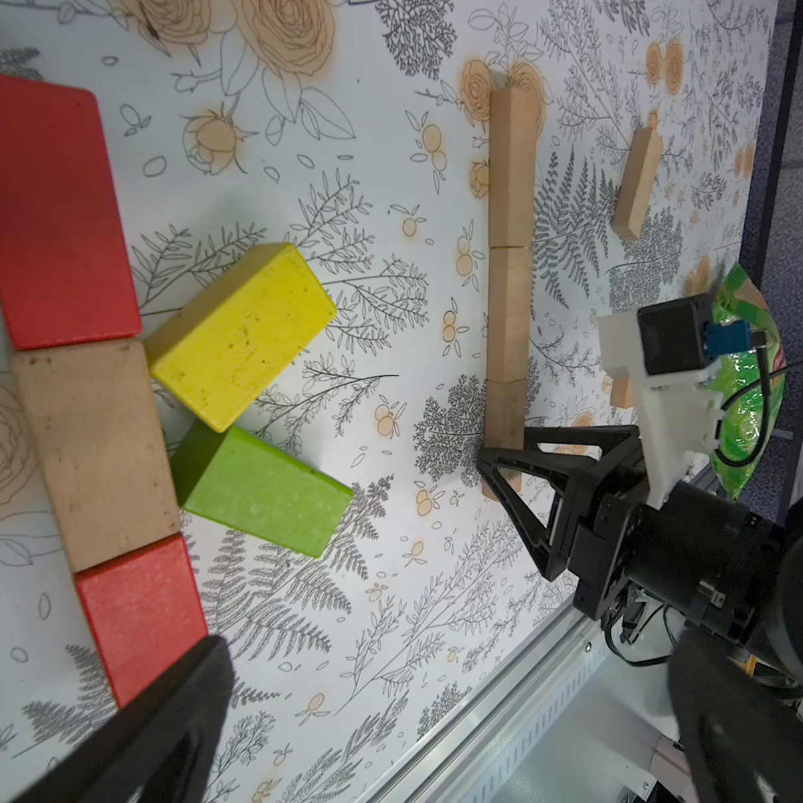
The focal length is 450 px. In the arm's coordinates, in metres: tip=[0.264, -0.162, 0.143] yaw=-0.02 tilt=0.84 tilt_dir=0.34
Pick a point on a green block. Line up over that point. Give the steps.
Green block: pixel (243, 483)
Going straight down, the gripper lands at: (251, 511)
Gap right in the picture ≈ -0.002 m
Gap up in the picture ≈ 0.011 m
Picture right, in the arm's axes = (cos(yaw), sin(yaw)) = (cos(-0.02), sin(-0.02)) = (1.000, -0.020)
Picture up, in the arm's axes = (-sin(yaw), cos(yaw)) = (0.020, 1.000)
Move = gap right · picture right + gap up · picture up = -0.002 · (1.000, -0.020) + 0.011 · (0.020, 1.000) = (-0.002, 0.011) m
Target = tip + move = (0.264, -0.162) + (-0.002, 0.011) = (0.262, -0.151) m
Distance to move = √((-0.002)² + 0.011²) = 0.011 m
Already lined up (within 0.02 m)? 0.011 < 0.02, so yes
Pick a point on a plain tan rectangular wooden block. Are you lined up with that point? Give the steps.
Plain tan rectangular wooden block: pixel (86, 399)
Going straight down, the gripper lands at: (251, 511)
Gap right in the picture ≈ -0.041 m
Gap up in the picture ≈ 0.044 m
Picture right, in the arm's axes = (cos(yaw), sin(yaw)) = (cos(-0.02), sin(-0.02)) = (1.000, -0.020)
Picture up, in the arm's axes = (-sin(yaw), cos(yaw)) = (0.020, 1.000)
Move = gap right · picture right + gap up · picture up = -0.041 · (1.000, -0.020) + 0.044 · (0.020, 1.000) = (-0.040, 0.045) m
Target = tip + move = (0.264, -0.162) + (-0.040, 0.045) = (0.224, -0.117) m
Distance to move = √((-0.040)² + 0.045²) = 0.060 m
Lined up (within 0.02 m)? 0.060 ≥ 0.02, so no
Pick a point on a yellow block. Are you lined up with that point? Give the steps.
Yellow block: pixel (220, 349)
Going straight down, the gripper lands at: (251, 511)
Gap right in the picture ≈ -0.006 m
Gap up in the picture ≈ 0.054 m
Picture right, in the arm's axes = (cos(yaw), sin(yaw)) = (cos(-0.02), sin(-0.02)) = (1.000, -0.020)
Picture up, in the arm's axes = (-sin(yaw), cos(yaw)) = (0.020, 1.000)
Move = gap right · picture right + gap up · picture up = -0.006 · (1.000, -0.020) + 0.054 · (0.020, 1.000) = (-0.005, 0.054) m
Target = tip + move = (0.264, -0.162) + (-0.005, 0.054) = (0.259, -0.108) m
Distance to move = √((-0.005)² + 0.054²) = 0.054 m
Lined up (within 0.02 m)? 0.054 ≥ 0.02, so no
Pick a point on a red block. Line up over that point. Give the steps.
Red block: pixel (24, 126)
Going straight down, the gripper lands at: (251, 511)
Gap right in the picture ≈ -0.045 m
Gap up in the picture ≈ 0.106 m
Picture right, in the arm's axes = (cos(yaw), sin(yaw)) = (cos(-0.02), sin(-0.02)) = (1.000, -0.020)
Picture up, in the arm's axes = (-sin(yaw), cos(yaw)) = (0.020, 1.000)
Move = gap right · picture right + gap up · picture up = -0.045 · (1.000, -0.020) + 0.106 · (0.020, 1.000) = (-0.043, 0.107) m
Target = tip + move = (0.264, -0.162) + (-0.043, 0.107) = (0.221, -0.055) m
Distance to move = √((-0.043)² + 0.107²) = 0.115 m
Already lined up (within 0.02 m)? 0.115 ≥ 0.02, so no
